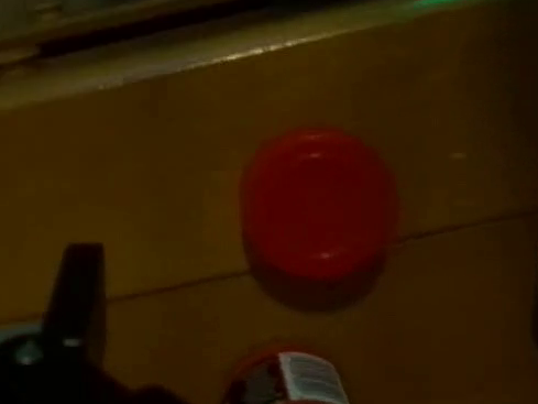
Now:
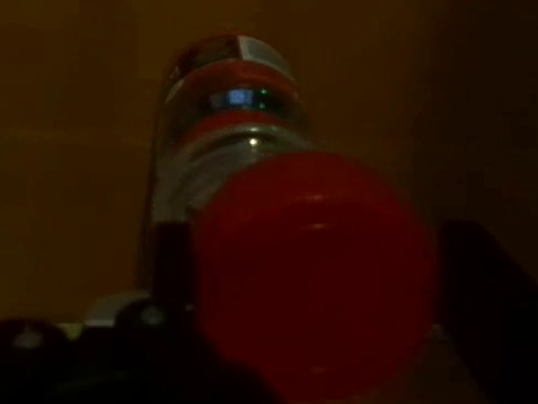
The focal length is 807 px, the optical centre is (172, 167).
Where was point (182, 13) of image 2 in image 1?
[218, 335]
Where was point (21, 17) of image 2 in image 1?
hidden
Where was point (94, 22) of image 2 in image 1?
[136, 363]
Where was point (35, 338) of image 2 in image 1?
on the gripper
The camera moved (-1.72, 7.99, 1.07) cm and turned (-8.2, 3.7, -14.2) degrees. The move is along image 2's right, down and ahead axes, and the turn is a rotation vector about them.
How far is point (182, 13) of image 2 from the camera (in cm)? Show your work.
Match in image 1: (218, 335)
Lens distortion: small
With the camera's turn undone = (218, 335) rotated by (8.2, -3.7, 14.2) degrees = (138, 218)
Shift in y = 218 − 13 = 205 px
Pixels from centre = 218 − 167 = 51 px
Depth = (focal length × move down − pixels from centre × move ahead) ÷ shift = (807 × 7.99 − 51 × 1.07) ÷ 205 = (6447.93 − 54.57) ÷ 205 = 6393.36 ÷ 205 = 31.2 cm
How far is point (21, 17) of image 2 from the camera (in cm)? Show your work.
Match in image 1: hidden, so can't triangulate
Depth ≈ 31.3 cm
